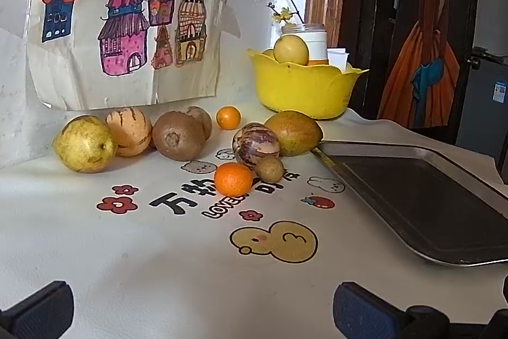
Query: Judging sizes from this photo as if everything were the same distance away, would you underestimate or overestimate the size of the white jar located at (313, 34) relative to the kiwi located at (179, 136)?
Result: underestimate
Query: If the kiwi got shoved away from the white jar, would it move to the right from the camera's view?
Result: no
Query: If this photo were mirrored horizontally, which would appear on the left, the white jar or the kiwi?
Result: the white jar
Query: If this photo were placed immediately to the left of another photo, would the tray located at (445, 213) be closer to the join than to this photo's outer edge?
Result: yes
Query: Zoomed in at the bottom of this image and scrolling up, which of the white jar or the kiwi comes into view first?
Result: the kiwi
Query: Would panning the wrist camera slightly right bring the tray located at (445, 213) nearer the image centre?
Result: yes
